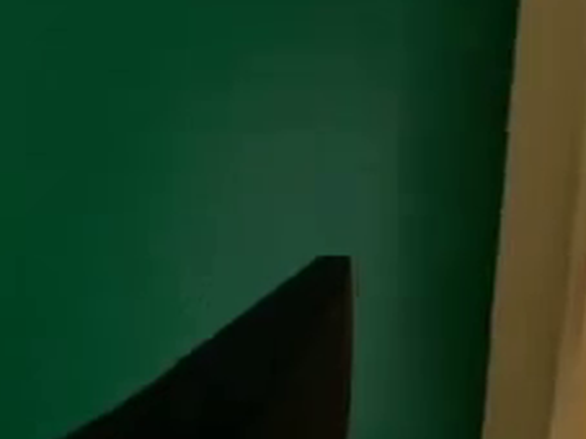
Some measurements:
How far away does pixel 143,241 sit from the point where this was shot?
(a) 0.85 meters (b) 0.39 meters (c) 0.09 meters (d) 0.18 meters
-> d
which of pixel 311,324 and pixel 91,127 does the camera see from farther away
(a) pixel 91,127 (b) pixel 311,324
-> a
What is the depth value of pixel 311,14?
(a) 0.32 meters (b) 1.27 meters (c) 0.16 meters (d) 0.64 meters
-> c
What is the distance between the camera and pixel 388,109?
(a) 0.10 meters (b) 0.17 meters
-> b
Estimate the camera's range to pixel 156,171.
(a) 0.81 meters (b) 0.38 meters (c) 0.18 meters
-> c
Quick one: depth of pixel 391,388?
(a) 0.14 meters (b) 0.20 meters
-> b
